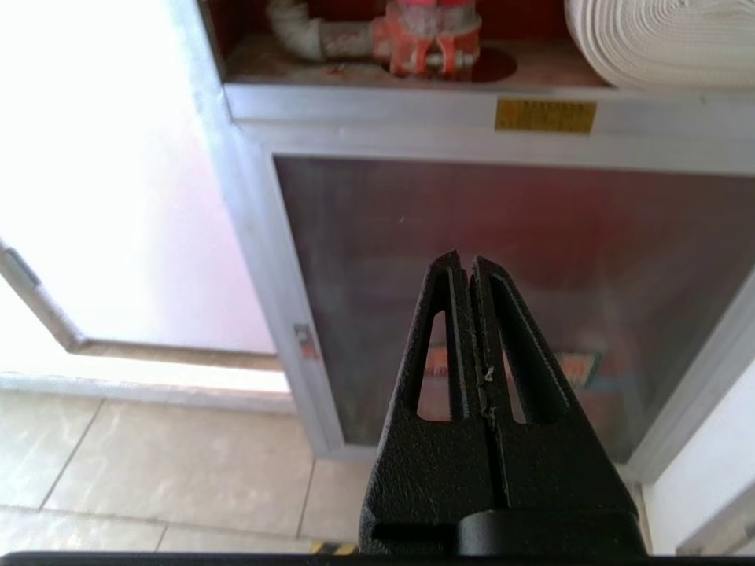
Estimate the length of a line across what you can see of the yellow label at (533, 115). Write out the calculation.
Physical size ≈ 9.1 cm
Edges: (496, 114), (594, 117)
Size in pixels = sqrt((594 - 496)^2 + (117 - 114)^2) = 98 px
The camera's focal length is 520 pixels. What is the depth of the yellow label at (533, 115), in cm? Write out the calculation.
Depth = focal length * physical size / size in pixels = 520 * 9.1 / 98 = 48.3 cm
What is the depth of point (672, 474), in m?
0.942
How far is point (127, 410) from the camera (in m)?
1.317
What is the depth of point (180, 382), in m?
1.265
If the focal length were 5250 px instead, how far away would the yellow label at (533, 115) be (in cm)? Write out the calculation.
Depth = focal length * physical size / size in pixels = 5250 * 9.1 / 98 = 487.5 cm
